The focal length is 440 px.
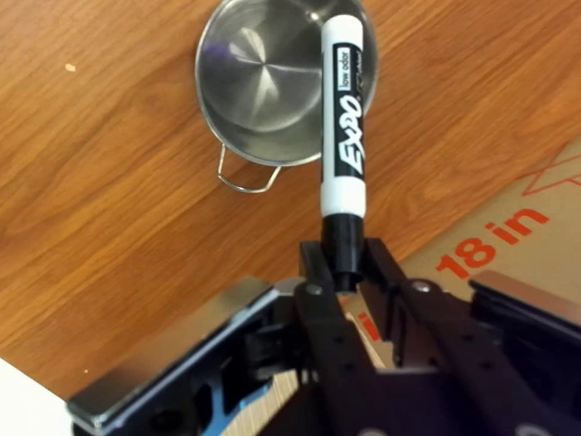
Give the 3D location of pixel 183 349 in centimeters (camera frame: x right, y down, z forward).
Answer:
(-2.4, 2.9, 9.9)

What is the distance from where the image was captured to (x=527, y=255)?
31.9cm

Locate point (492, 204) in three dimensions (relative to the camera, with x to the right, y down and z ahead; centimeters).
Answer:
(16.2, -1.1, 36.6)

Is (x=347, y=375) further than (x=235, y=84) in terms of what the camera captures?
No

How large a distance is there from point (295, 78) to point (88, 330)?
23.9 centimetres

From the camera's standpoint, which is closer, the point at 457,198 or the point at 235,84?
the point at 235,84

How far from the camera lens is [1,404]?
3.343 feet

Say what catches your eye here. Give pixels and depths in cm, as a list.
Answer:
- marker (344, 149): 17.3 cm

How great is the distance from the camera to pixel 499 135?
343 millimetres

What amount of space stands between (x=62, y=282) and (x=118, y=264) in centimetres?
4.1

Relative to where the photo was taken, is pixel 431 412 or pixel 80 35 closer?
pixel 431 412

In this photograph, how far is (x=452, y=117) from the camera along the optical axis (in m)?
0.33

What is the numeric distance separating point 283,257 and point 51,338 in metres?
0.18

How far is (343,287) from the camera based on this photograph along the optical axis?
158 mm

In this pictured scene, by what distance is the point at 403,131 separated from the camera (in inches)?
12.78

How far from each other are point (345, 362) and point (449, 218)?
0.980 feet

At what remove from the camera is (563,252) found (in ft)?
1.00

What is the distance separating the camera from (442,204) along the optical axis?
0.36m
